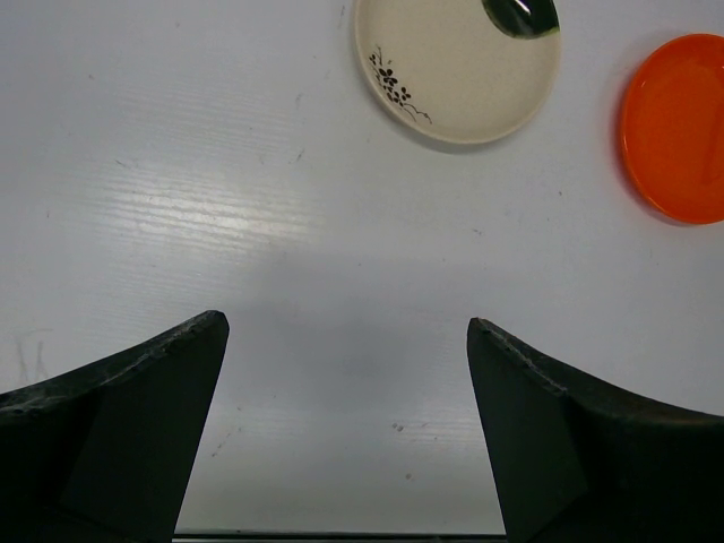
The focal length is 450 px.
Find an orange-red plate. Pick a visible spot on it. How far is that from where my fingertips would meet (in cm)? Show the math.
Where the fingertips would meet: at (343, 325), depth ≈ 14.9 cm
Orange-red plate: at (672, 112), depth ≈ 36.1 cm
Ahead = object depth − fingertip depth = 36.1 − 14.9 = 21.2 cm
Right of the fingertips ≈ 26.1 cm
Down from the fingertips ≈ -15.1 cm
Straight-line distance = √(ahead² + right² + down²) = √(21.2² + 26.1² + (-15.1)²) = 36.9 cm
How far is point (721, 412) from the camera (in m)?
0.391
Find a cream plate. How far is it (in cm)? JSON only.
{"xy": [464, 70], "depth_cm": 32.2}
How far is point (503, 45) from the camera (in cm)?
32.6
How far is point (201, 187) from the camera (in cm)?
29.5
